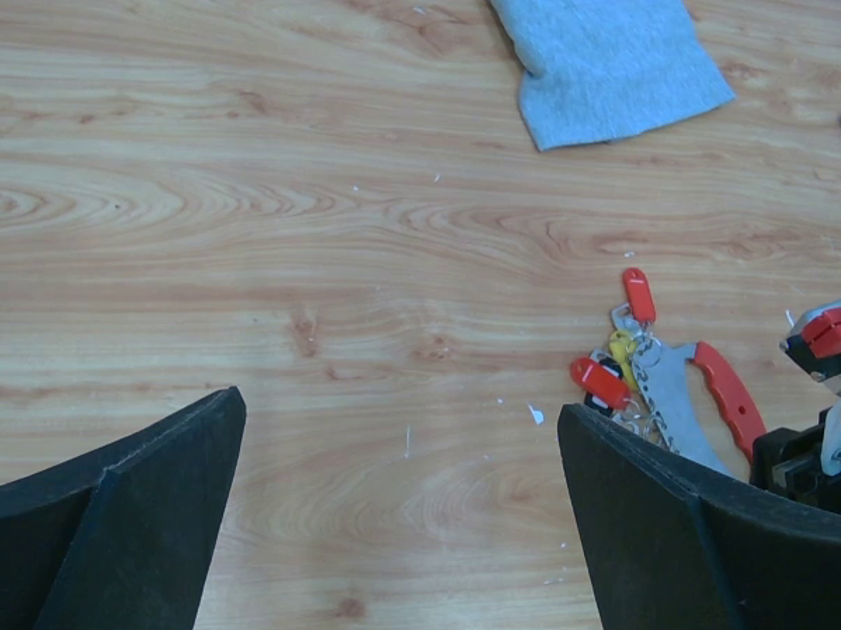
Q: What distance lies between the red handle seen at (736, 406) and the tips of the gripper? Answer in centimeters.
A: 36.6
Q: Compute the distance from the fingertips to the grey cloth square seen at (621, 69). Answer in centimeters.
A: 44.2
